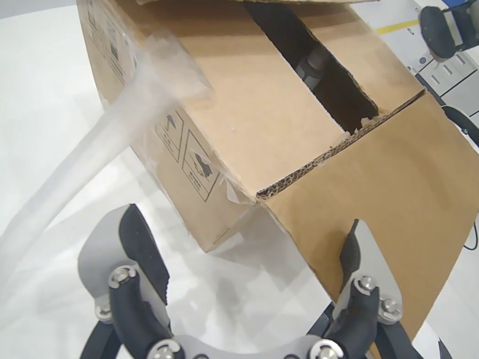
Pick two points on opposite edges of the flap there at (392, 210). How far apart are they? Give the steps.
Physical size: about 12.0 cm
Edges: (348, 147), (444, 282)
Size in the image = sqrt((444 - 348)^2 + (282 - 147)^2) = 166 px
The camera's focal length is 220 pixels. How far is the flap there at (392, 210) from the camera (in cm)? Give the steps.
Distance from the camera = focal length * physical size / size in the image = 220 * 12.0 / 166 = 15.9 cm
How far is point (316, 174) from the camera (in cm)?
13.9
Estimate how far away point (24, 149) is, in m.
0.228
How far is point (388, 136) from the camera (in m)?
0.179
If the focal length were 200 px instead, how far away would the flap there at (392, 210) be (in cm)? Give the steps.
Distance from the camera = focal length * physical size / size in the image = 200 * 12.0 / 166 = 14.5 cm
